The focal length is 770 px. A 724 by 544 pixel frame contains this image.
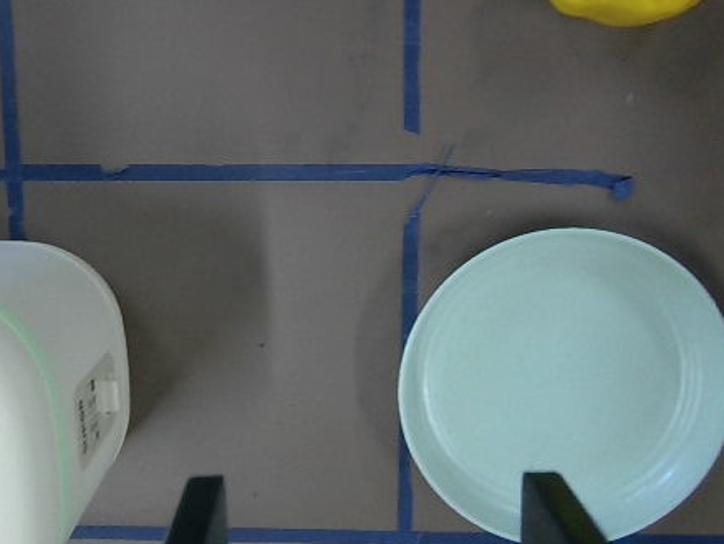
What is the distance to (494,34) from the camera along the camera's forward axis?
45.8 centimetres

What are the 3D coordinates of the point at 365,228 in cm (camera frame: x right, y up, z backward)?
(0.2, 2.7, -47.9)

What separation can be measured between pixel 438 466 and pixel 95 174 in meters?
0.280

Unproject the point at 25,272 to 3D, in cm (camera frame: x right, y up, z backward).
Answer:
(-17.1, -0.1, -38.4)

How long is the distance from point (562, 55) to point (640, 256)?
0.418ft

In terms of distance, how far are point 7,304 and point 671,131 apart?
38.3 centimetres

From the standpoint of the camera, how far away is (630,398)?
0.497 m

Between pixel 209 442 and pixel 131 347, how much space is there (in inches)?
3.15

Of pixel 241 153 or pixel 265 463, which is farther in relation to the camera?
pixel 265 463

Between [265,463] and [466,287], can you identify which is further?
[265,463]

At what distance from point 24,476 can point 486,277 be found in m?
0.277

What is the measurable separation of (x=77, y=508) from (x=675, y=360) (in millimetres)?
356

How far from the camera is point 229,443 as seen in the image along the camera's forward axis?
50.4 cm

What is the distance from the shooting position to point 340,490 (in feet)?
1.682

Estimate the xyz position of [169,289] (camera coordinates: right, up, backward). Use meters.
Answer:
(-0.122, -0.011, -0.483)

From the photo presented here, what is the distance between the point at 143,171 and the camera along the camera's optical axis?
0.468 metres

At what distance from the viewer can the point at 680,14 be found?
0.427 m

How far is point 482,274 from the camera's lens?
47.0 centimetres

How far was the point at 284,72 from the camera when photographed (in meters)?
0.458

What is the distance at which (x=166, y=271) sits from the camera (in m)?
0.481

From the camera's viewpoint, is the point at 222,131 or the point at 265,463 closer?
the point at 222,131
